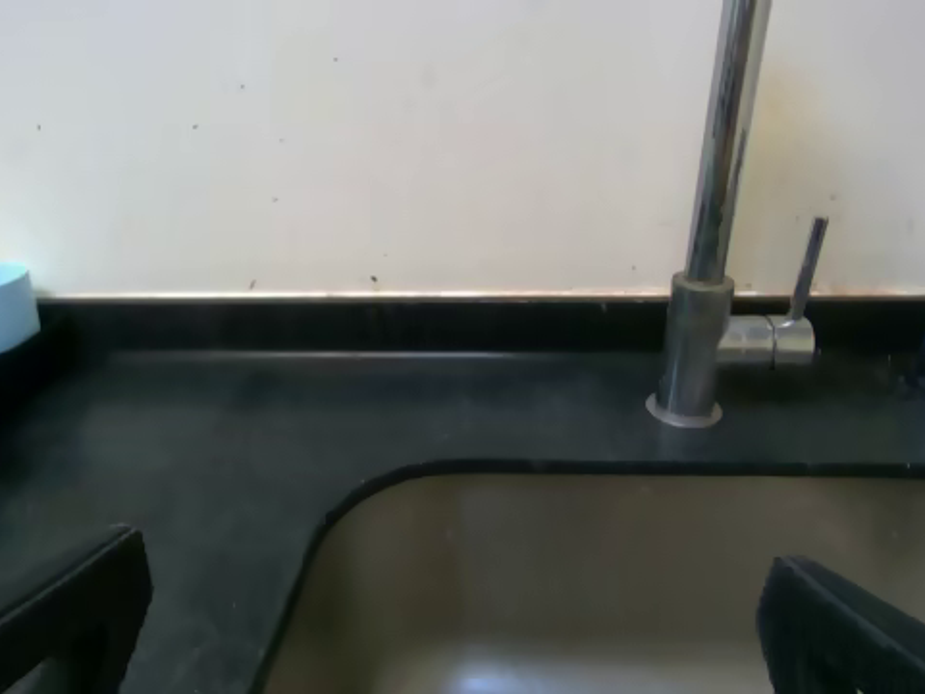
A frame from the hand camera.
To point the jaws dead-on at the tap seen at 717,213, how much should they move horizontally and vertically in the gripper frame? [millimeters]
157 right / 32 down
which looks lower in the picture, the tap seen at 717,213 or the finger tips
the finger tips
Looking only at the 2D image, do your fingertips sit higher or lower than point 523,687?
higher
